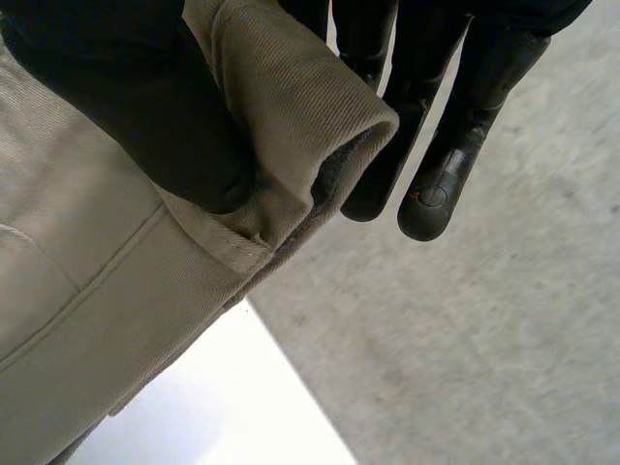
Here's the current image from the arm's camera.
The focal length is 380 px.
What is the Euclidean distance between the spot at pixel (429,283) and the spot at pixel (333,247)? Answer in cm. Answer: Approximately 18.4 cm.
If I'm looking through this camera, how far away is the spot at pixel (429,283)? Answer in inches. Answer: Close to 25.9 in.
